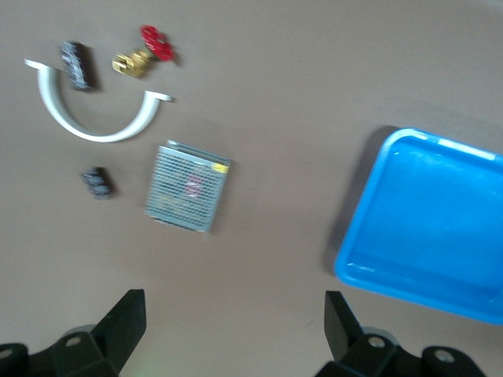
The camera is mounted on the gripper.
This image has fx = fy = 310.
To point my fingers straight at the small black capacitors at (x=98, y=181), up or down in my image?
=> Up
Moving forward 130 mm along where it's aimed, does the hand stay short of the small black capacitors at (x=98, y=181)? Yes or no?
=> Yes
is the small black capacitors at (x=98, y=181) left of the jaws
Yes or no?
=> Yes
